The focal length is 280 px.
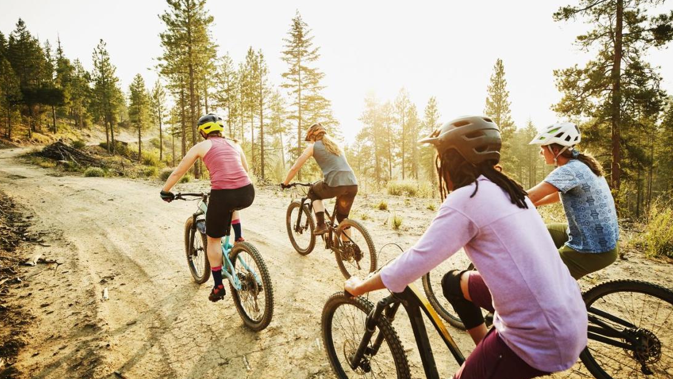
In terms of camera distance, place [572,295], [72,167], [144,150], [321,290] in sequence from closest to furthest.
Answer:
1. [572,295]
2. [321,290]
3. [72,167]
4. [144,150]

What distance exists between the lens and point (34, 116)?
48.0 metres

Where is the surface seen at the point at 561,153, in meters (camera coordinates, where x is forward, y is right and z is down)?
(2.90, 2.41, -0.38)

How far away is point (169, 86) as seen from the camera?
3244 centimetres

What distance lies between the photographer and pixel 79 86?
59497 millimetres

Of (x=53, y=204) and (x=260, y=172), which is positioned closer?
(x=53, y=204)

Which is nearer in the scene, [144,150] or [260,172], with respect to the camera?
[260,172]

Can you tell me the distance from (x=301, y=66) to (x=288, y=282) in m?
27.4

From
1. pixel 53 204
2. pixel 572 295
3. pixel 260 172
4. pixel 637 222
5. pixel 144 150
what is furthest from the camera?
pixel 144 150

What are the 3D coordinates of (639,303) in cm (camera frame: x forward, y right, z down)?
(280, 318, 120)

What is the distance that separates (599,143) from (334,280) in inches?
690

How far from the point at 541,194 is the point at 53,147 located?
118 ft

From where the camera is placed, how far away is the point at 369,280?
1839mm

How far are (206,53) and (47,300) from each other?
84.5ft

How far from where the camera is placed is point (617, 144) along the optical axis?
1326 cm

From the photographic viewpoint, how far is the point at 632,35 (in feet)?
40.9

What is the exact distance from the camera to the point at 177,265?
18.5 ft

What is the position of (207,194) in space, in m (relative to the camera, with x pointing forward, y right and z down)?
(4.41, -1.92, 0.08)

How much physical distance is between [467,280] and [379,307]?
725 mm

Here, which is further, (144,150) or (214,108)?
(144,150)

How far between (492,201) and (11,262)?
8023 millimetres

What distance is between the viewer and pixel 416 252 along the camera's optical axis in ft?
4.98

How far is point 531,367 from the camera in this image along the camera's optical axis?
1411 millimetres
